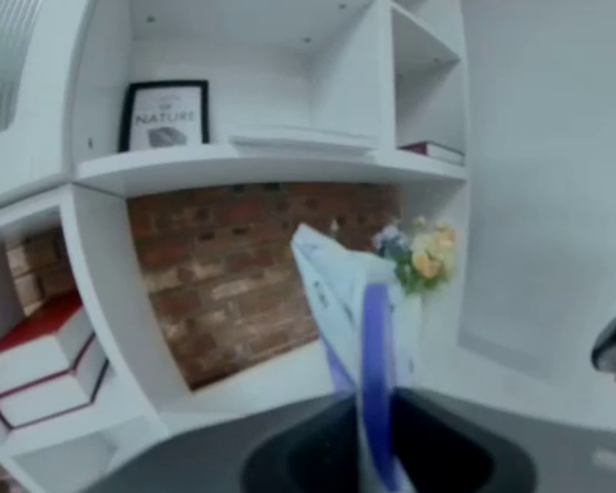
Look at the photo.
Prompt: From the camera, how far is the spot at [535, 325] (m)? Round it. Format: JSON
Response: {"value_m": 0.53}

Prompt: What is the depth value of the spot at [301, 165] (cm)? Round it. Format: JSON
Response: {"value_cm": 34}

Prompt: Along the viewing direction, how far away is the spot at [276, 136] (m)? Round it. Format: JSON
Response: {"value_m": 0.25}

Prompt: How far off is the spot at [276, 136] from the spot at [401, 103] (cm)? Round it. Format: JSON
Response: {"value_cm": 56}

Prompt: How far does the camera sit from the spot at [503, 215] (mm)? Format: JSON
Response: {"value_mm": 626}

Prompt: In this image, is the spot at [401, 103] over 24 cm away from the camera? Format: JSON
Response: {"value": true}

